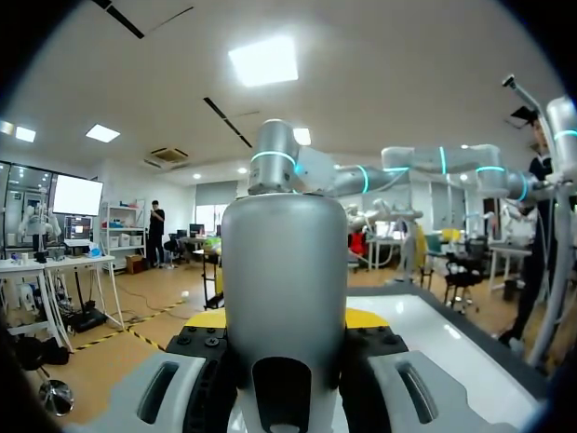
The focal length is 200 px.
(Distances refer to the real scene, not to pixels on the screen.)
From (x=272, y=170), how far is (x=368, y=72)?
2.079 m

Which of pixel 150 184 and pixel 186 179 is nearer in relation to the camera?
pixel 150 184

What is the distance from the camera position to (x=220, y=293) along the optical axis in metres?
2.399

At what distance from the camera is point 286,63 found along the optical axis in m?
1.495

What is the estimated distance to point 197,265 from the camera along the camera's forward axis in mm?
4672

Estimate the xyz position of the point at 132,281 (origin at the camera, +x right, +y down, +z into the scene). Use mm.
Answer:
(-2891, 1164, 2651)

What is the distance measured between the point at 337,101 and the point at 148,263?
490.9cm

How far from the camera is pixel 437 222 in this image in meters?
3.956

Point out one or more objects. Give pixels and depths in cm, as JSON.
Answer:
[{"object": "probe", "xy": [284, 291], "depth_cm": 6.5}]

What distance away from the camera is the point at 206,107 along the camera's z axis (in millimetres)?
2198

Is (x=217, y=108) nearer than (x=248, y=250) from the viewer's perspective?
No

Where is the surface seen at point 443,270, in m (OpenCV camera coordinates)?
(2.895, 0.973, 2.739)

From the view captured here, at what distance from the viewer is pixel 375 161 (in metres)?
3.942

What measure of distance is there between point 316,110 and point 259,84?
92.8cm

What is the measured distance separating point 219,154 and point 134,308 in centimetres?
337.5

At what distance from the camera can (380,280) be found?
3182mm

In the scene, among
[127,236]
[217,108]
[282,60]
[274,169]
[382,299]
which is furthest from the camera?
[127,236]

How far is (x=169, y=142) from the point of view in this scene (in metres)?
2.974
